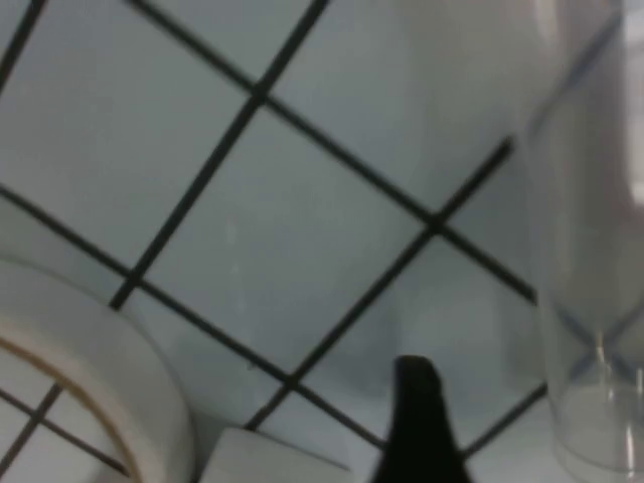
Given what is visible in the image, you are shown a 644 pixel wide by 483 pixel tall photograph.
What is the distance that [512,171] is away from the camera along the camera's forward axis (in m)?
0.114

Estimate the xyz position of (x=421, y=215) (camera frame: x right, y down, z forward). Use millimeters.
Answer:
(18, -6, 117)

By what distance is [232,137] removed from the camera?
0.116m

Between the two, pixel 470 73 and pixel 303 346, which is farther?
pixel 303 346

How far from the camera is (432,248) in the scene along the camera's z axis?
0.120 metres

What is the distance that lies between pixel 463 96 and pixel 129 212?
0.231 ft

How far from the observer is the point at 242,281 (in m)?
0.129

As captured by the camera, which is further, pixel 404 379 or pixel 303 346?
pixel 303 346

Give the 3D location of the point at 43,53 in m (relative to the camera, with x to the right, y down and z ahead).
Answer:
(-0.054, -0.037, 0.119)

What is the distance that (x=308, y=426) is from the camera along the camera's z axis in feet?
0.452

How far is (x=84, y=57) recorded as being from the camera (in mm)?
118

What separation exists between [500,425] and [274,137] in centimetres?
7.7

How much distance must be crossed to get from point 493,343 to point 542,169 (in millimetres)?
37

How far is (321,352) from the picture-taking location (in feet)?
0.428

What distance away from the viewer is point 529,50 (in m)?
0.106

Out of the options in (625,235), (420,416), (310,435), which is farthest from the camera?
(310,435)

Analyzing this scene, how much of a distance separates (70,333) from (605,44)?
0.359 feet
